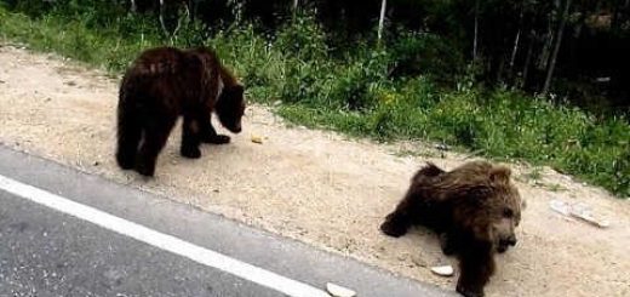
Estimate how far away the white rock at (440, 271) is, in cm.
480.5
